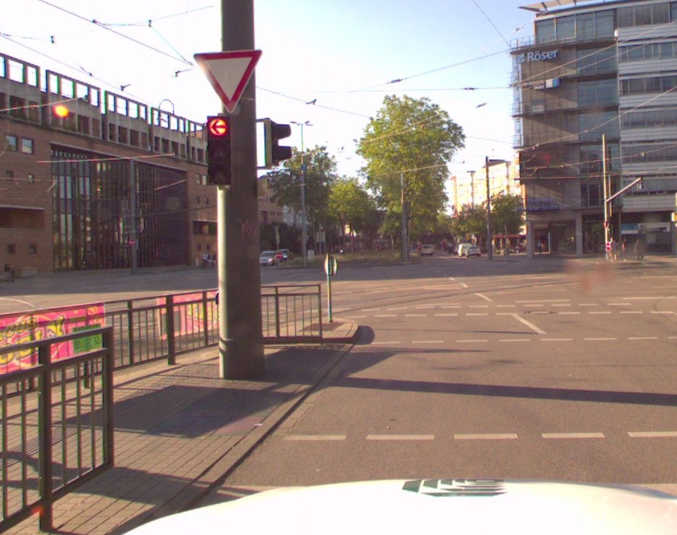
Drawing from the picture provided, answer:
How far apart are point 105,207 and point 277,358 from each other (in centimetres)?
6624

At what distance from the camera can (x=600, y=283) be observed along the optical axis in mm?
21471

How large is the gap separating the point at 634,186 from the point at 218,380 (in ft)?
187

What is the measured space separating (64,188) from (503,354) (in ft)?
219

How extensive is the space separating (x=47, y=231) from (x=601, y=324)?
6398 cm

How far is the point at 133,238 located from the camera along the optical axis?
6532cm

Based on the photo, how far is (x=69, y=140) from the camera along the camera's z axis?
68913 millimetres

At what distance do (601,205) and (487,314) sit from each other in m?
49.4

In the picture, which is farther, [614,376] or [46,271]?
[46,271]

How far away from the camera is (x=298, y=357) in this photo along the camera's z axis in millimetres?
8999

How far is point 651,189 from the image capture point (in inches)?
2161

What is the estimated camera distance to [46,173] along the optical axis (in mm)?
66141

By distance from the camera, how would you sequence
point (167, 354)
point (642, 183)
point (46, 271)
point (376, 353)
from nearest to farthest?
point (376, 353) < point (167, 354) < point (642, 183) < point (46, 271)

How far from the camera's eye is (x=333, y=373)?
26.2ft

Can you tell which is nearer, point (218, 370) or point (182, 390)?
point (182, 390)

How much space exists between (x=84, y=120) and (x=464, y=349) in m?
71.9

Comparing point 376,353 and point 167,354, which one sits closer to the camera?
point 376,353

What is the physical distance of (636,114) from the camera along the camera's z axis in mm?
55122

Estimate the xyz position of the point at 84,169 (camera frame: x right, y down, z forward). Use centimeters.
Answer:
(-2534, -1015, 6925)

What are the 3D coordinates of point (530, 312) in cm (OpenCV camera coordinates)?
(450, 103, 1384)

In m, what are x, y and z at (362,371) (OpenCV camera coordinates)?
(0.36, 1.29, 7.92)

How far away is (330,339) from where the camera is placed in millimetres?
10483

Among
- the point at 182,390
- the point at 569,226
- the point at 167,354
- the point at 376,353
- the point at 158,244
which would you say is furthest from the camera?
the point at 158,244
